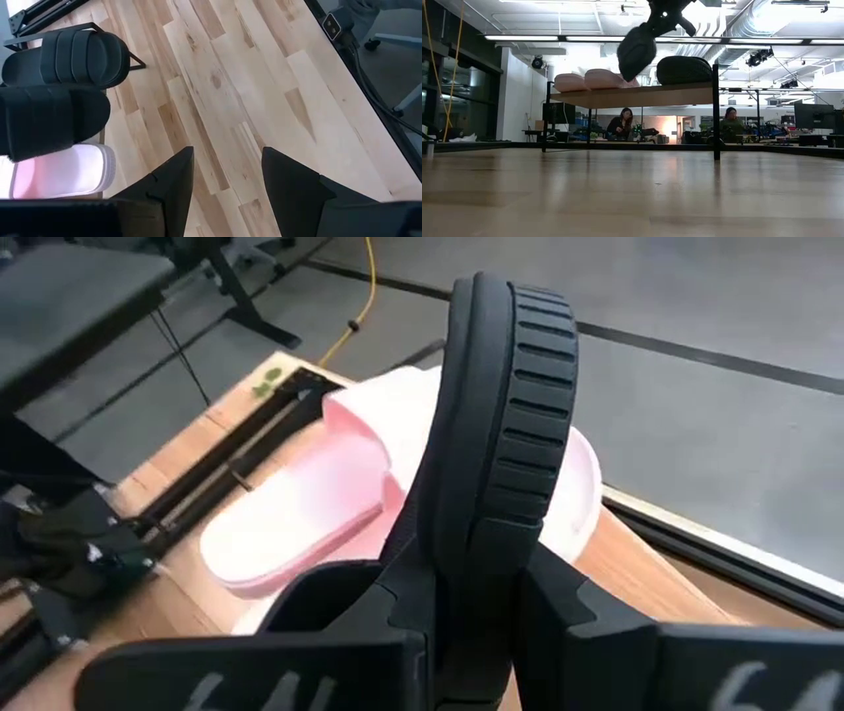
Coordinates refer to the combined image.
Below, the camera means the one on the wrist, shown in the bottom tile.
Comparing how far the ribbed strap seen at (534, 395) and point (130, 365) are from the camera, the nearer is the ribbed strap seen at (534, 395).
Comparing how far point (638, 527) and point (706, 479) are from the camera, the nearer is point (638, 527).
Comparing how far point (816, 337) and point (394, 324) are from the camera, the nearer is point (816, 337).
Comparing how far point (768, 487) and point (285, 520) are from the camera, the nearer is point (285, 520).
